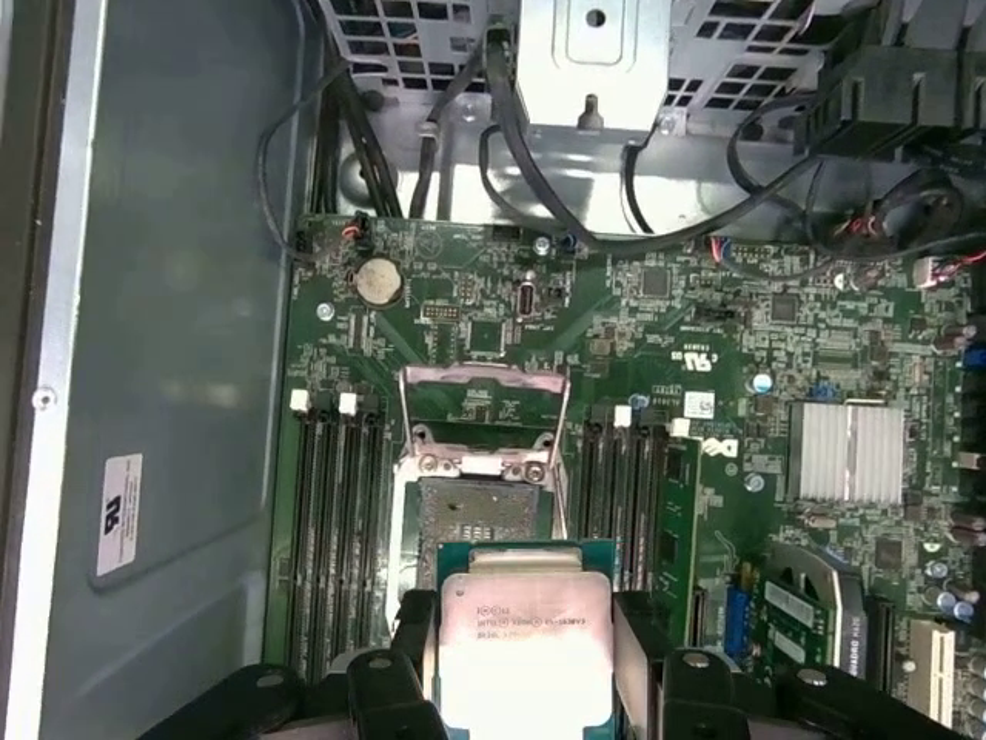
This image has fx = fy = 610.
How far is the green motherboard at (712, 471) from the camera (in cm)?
27.0
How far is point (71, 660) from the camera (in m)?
0.14
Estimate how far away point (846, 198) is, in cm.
27.2
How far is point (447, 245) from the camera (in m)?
0.27
